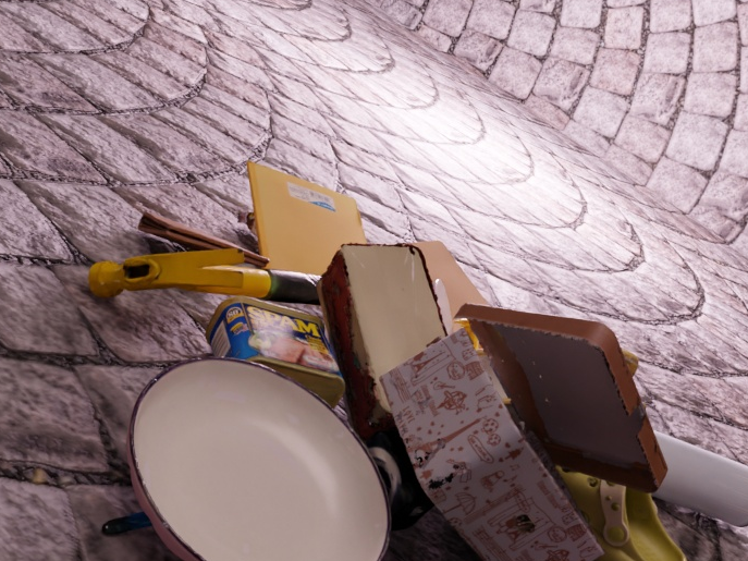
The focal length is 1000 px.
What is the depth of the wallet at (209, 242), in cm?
93.8
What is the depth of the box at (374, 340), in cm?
85.2
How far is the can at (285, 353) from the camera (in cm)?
82.2
